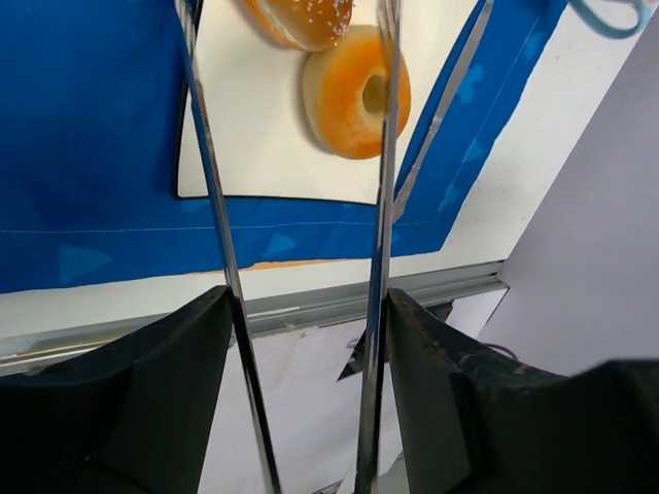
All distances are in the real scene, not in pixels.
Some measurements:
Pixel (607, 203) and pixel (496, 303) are 26.2 centimetres apart.
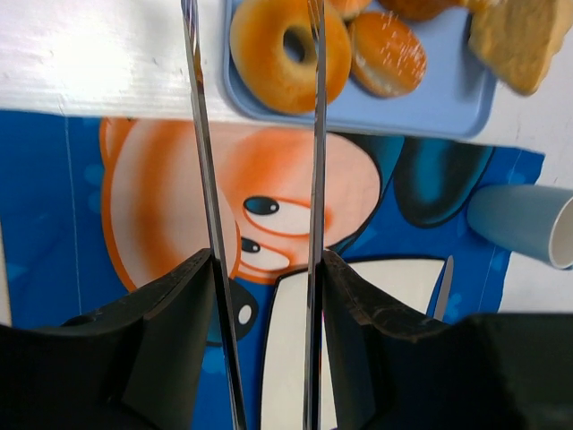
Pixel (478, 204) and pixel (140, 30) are 39.8 centimetres apart.
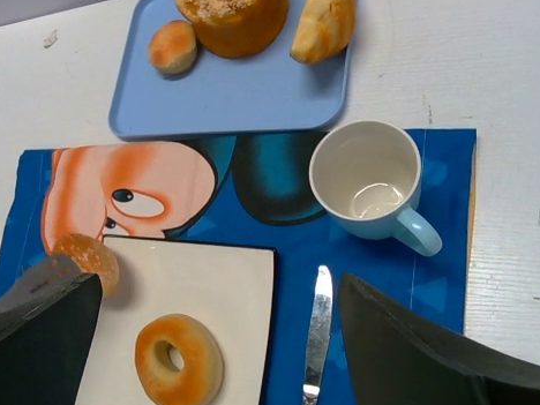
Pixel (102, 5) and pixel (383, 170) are 51.7 centimetres apart.
